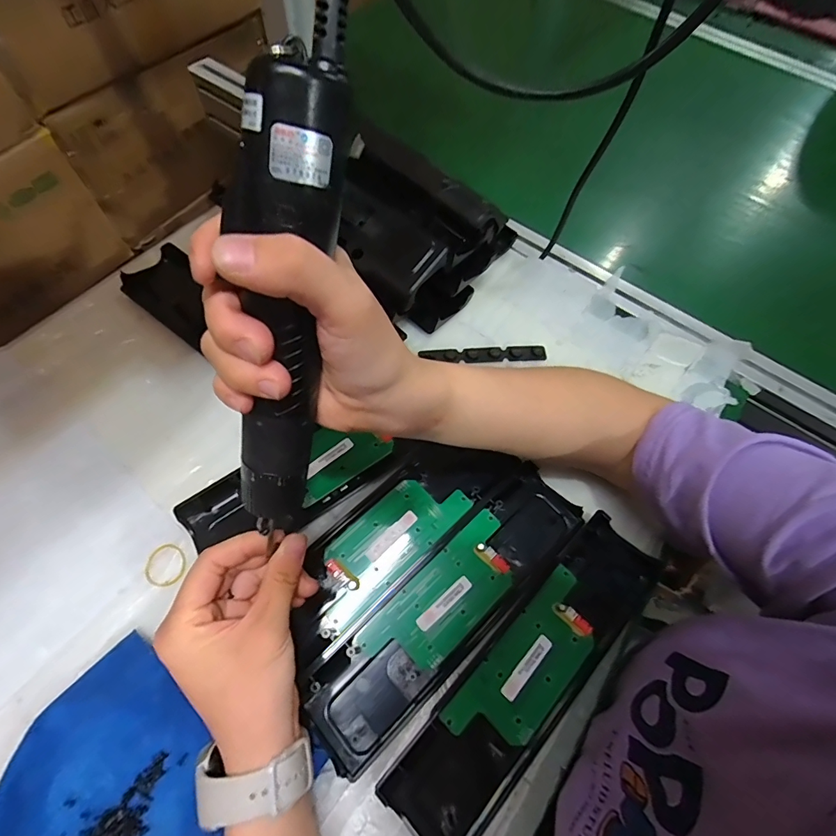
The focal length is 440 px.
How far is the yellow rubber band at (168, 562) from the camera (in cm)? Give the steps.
Edges: (165, 543), (165, 587)
Real size ≈ 3.3 cm
Size in the image = 587 − 543 = 44 px
Distance = focal length × real size ÷ size in the image = 440 × 3.3 ÷ 44 = 33.0 cm
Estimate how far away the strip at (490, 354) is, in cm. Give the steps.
Edges: (419, 357), (545, 352)
Real size ≈ 12.5 cm
Size in the image = √((545 − 419)² + (357 − 352)²) = 126 px
Distance = focal length × real size ÷ size in the image = 440 × 12.5 ÷ 126 = 43.7 cm
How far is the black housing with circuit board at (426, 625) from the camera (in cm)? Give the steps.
Edges: (539, 477), (310, 728)
Real size ≈ 25.5 cm
Size in the image = √((539 − 310)² + (728 − 477)²) = 340 px
Distance = focal length × real size ÷ size in the image = 440 × 25.5 ÷ 340 = 33.0 cm
